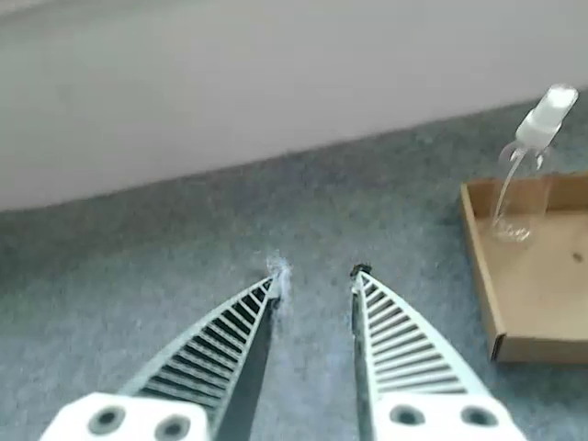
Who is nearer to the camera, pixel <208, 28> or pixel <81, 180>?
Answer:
Closer: pixel <208, 28>
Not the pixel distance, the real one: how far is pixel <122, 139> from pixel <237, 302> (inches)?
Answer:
About 17.1 inches, straight-line.
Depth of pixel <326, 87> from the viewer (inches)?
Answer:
That's 18.3 inches.
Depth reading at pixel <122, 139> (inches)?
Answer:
Around 19.3 inches.
